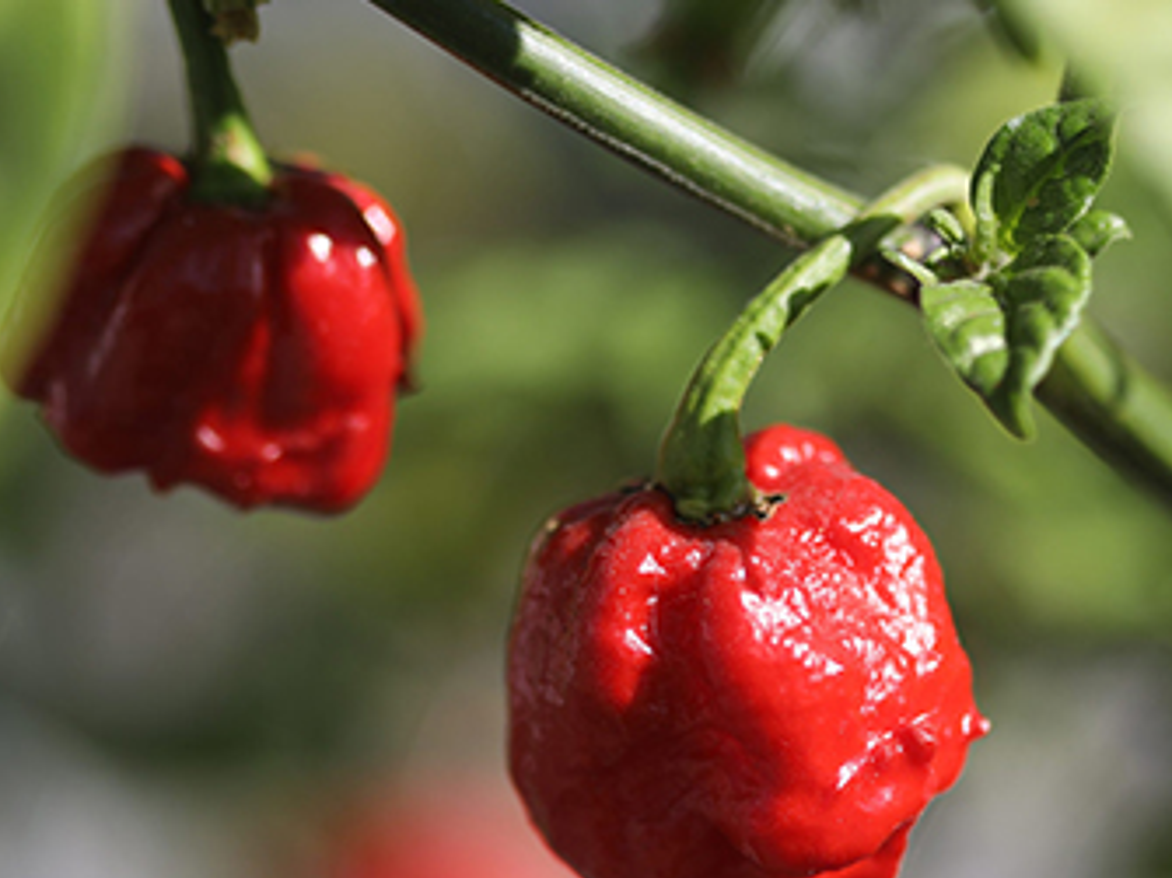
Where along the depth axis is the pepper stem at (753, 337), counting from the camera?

19.5 cm

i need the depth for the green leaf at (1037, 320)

18.0 cm

